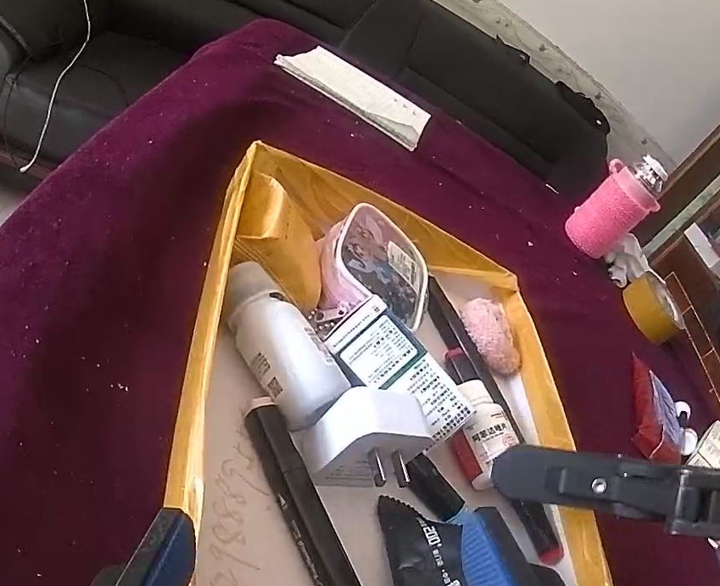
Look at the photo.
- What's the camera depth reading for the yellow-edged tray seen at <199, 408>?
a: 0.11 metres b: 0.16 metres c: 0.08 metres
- b
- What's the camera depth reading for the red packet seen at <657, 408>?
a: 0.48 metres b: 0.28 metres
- a
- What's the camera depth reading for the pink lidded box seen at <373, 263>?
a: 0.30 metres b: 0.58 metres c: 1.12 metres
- a
